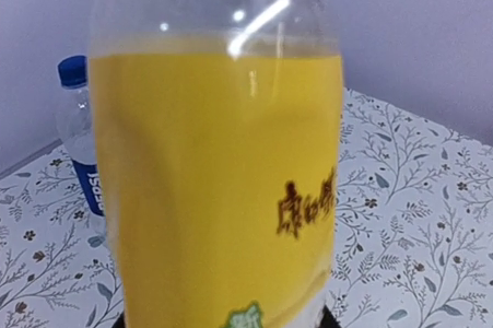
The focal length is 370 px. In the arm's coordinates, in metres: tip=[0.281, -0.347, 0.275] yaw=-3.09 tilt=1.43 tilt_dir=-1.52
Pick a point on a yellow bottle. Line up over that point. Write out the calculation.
Yellow bottle: at (218, 185)
Going straight down, the gripper lands at: (226, 303)
Offset right in the image: about -0.002 m
Offset up in the image: about -0.017 m (as if seen from straight overhead; perspective puts the point's pixel above the landing spot)
Image right, in the arm's axes = (cos(yaw), sin(yaw)) = (cos(-3.09), sin(-3.09)) = (-0.999, -0.052)
Image up, in the arm's axes = (-sin(yaw), cos(yaw)) = (0.052, -0.999)
Move = offset right * image right + offset up * image up = -0.002 * (-0.999, -0.052) + (-0.017) * (0.052, -0.999) = (0.001, 0.017) m
New position = tip + move = (0.281, -0.347) + (0.001, 0.017) = (0.282, -0.330) m
Distance to move = sqrt(0.001^2 + 0.017^2) = 0.017 m
Lined up before the move (within 0.02 m)? 0.017 < 0.02, so yes
